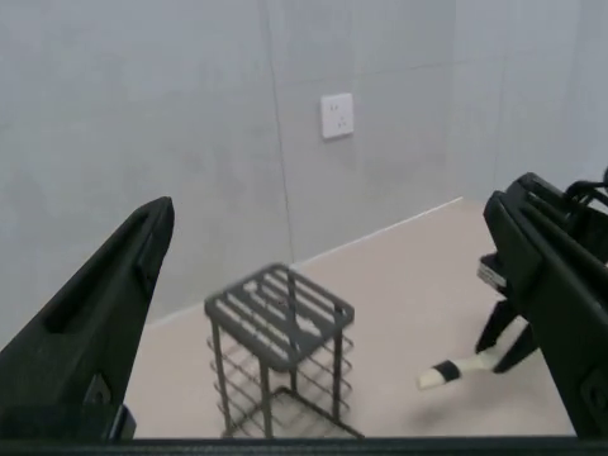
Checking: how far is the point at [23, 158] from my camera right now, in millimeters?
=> About 594 mm.
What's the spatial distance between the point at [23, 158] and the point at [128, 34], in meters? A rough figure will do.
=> Approximately 0.24 m.
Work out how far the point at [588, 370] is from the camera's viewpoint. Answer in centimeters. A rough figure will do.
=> I'd say 8 cm.
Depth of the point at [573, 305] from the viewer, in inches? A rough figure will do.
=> It's 3 in away.
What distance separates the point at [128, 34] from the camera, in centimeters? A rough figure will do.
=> That's 63 cm.
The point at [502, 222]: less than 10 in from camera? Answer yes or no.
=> yes
